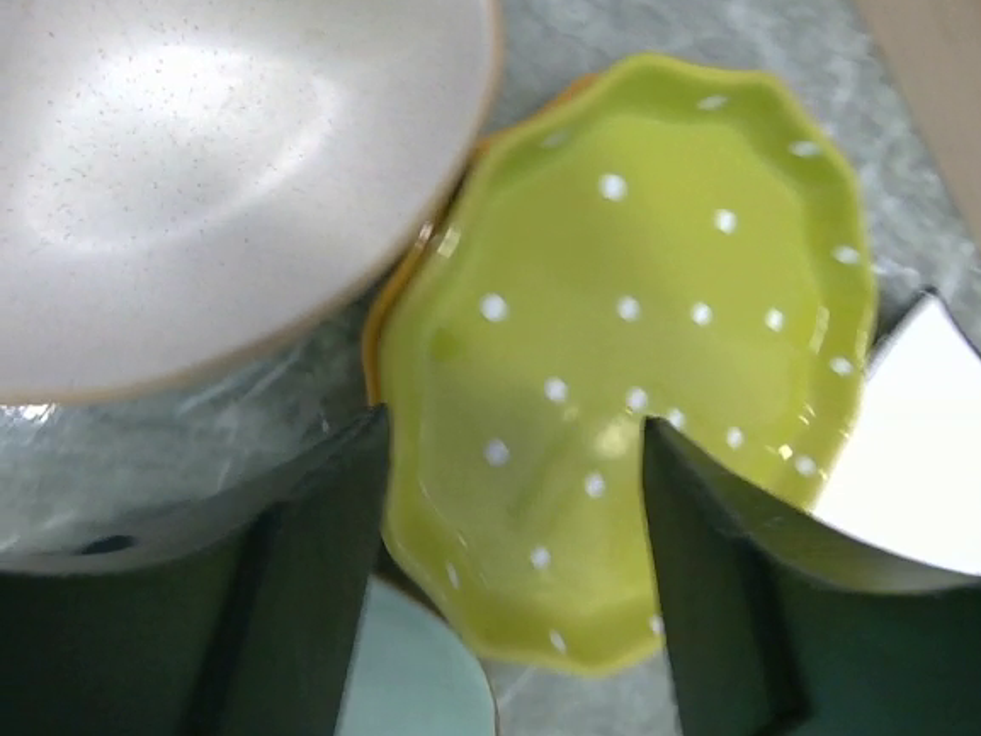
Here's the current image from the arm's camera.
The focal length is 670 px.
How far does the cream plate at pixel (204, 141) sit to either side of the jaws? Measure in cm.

7.4 cm to the left or so.

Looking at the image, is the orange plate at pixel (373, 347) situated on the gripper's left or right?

For the orange plate at pixel (373, 347), it's left.

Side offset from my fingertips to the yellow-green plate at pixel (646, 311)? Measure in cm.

That's 3.9 cm to the right.

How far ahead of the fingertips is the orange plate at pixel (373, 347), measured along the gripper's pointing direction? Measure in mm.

Approximately 28 mm.

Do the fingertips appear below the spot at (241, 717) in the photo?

No.

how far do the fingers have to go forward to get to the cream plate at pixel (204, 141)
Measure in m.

It's 0.055 m.

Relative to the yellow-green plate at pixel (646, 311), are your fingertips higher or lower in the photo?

The fingertips are lower in the photo.

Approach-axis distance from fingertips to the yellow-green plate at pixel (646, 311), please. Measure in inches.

Around 2.5 in forward.

